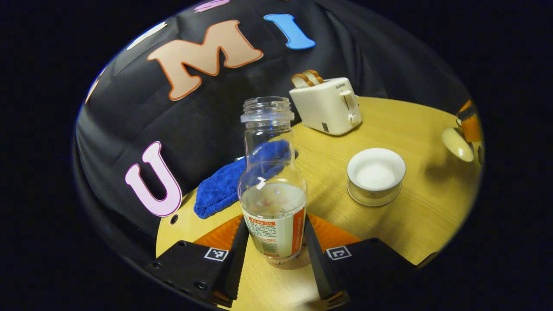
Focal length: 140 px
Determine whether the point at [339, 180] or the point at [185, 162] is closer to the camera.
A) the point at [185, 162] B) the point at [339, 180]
B)

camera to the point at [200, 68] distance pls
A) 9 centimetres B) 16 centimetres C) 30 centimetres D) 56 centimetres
C)

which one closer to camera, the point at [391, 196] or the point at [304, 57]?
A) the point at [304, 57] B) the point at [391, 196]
B)

